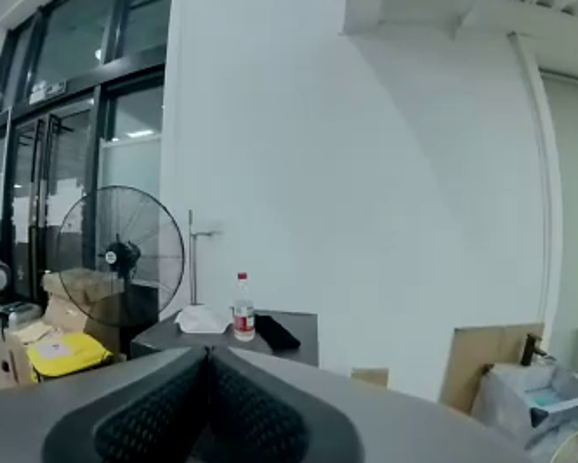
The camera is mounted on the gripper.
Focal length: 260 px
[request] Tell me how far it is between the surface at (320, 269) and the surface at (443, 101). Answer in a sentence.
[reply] As the crow flies, the surface at (320, 269) to the surface at (443, 101) is 3.7 feet.
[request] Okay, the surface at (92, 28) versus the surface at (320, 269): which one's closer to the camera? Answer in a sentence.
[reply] When the surface at (92, 28) and the surface at (320, 269) are compared by distance to the camera, the closer is the surface at (320, 269).
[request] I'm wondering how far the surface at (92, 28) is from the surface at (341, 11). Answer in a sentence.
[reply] From the surface at (341, 11) to the surface at (92, 28) it is 9.0 feet.
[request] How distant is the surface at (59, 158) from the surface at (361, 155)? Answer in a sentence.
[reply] Measured point to point, the surface at (361, 155) and the surface at (59, 158) are 9.0 feet apart.
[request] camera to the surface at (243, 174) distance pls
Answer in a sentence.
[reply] The camera is separated from the surface at (243, 174) by 4.7 feet.
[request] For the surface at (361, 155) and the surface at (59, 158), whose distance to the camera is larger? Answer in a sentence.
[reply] Depth comparison of the surface at (361, 155) and the surface at (59, 158): the farther is the surface at (59, 158).
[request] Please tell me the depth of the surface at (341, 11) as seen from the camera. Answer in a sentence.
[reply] The distance from the camera to the surface at (341, 11) comes out to 4.3 feet.
